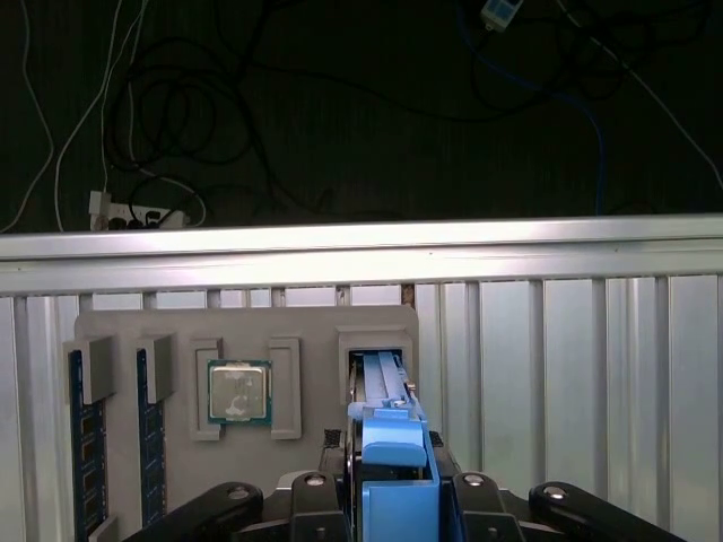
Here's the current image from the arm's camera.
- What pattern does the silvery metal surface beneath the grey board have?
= It has parallel ridges and grooves running along it.
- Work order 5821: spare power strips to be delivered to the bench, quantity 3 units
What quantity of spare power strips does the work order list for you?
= The work order lists 3 units.
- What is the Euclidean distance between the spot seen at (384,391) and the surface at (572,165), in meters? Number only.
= 1.119
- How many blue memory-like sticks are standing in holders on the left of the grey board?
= There are two of them.
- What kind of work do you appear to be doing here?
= Assembling or handling computer parts
